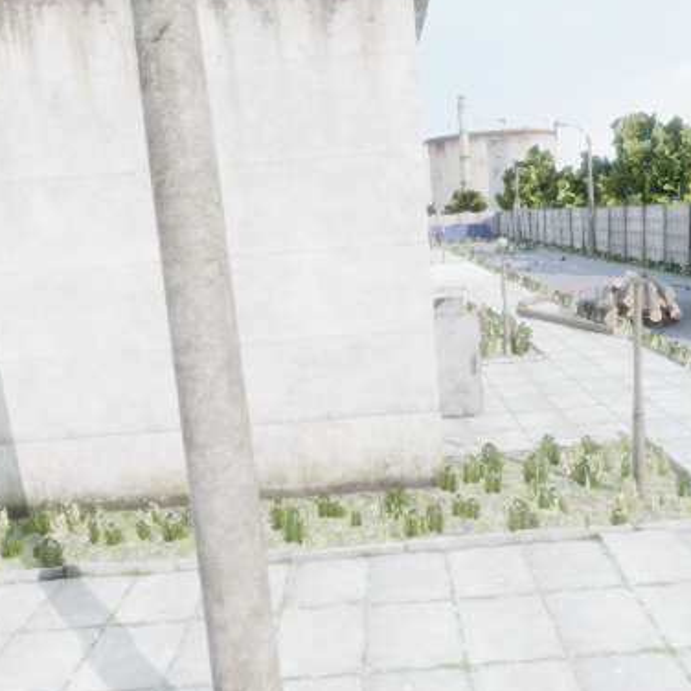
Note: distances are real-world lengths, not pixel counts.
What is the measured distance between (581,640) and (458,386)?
21.8 ft

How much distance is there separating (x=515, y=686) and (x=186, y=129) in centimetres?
552

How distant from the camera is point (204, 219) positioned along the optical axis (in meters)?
3.36

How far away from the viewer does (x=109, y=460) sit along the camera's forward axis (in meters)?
9.80

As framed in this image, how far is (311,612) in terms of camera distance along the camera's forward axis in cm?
688

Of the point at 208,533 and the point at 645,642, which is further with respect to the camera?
the point at 645,642

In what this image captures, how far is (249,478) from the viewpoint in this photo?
376 cm

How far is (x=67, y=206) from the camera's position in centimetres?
895

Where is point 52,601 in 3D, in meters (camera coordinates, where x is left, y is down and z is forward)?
(3.58, 3.12, 7.77)

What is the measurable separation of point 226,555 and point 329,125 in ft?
21.5

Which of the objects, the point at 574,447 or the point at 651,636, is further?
the point at 574,447

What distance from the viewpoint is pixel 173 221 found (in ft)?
10.9

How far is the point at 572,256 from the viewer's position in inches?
1792

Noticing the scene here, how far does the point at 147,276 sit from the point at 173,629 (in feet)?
15.9

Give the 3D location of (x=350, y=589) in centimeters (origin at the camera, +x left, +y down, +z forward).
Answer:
(-8, 286, 722)

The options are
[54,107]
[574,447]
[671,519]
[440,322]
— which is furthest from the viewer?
[440,322]

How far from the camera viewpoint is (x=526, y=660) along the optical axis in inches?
231

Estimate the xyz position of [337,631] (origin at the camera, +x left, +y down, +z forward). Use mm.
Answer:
(63, 3035, 6560)

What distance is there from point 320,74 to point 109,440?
6.51 meters

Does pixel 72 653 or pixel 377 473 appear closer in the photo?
pixel 72 653

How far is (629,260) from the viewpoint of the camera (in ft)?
123

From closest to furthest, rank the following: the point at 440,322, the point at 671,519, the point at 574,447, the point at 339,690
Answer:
the point at 339,690, the point at 671,519, the point at 574,447, the point at 440,322

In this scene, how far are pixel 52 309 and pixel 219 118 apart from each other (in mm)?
3883
